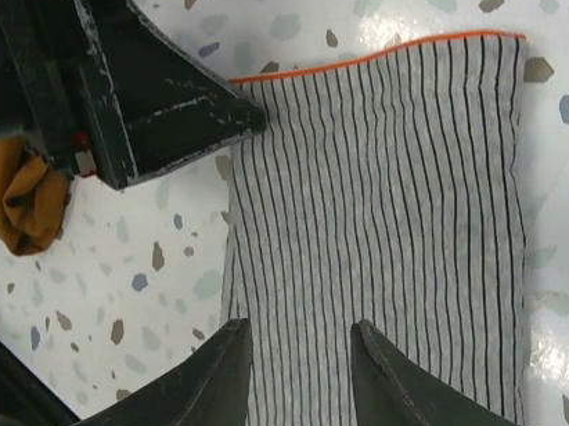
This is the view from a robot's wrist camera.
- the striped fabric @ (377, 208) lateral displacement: Right 4cm
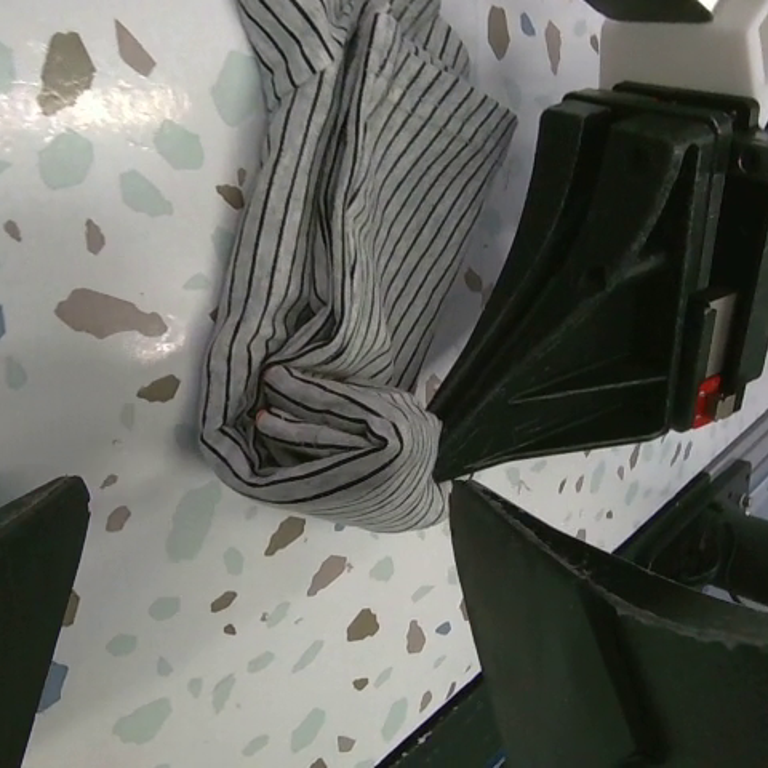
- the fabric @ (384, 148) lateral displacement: Right 4cm
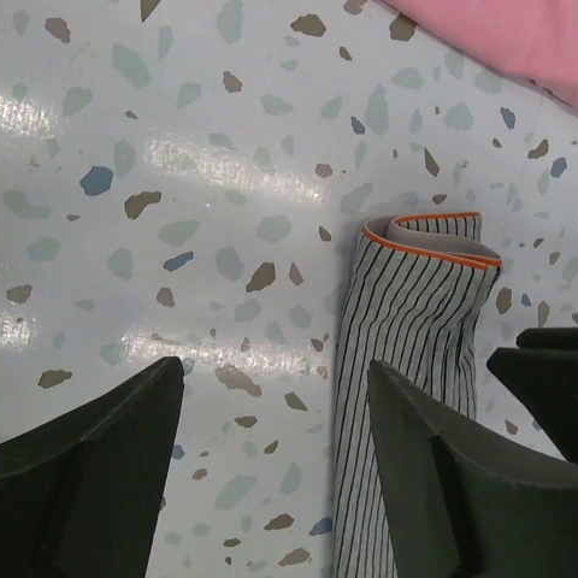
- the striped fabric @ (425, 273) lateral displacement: Right 8cm
